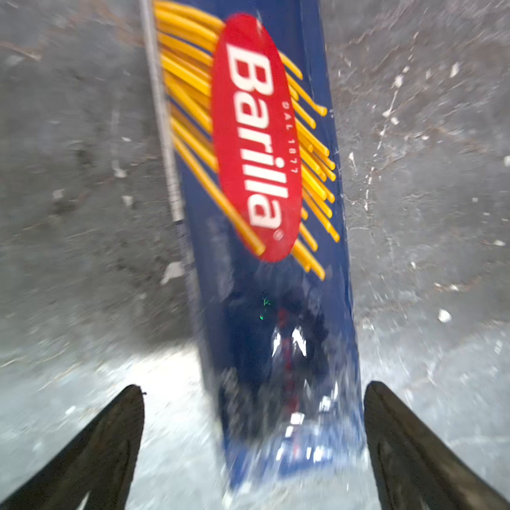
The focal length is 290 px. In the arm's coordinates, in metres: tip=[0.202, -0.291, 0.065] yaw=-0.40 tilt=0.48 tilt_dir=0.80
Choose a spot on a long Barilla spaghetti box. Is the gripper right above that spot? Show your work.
Long Barilla spaghetti box: at (236, 55)
Where the gripper would land: (245, 383)
Gap right in the picture ~ -0.003 m
Gap up in the picture ~ 0.114 m
Picture right, in the arm's axes = (cos(yaw), sin(yaw)) = (cos(-0.40), sin(-0.40)) = (0.921, -0.389)
Picture up, in the arm's axes = (-sin(yaw), cos(yaw)) = (0.389, 0.921)
Move = gap right * picture right + gap up * picture up = -0.003 * (0.921, -0.389) + 0.114 * (0.389, 0.921) = (0.042, 0.106) m
New position = tip + move = (0.202, -0.291) + (0.042, 0.106) = (0.244, -0.185) m
Length of the move = sqrt(0.042**2 + 0.106**2) = 0.114 m
Lined up (within 0.02 m)? 0.114 >= 0.02, so no
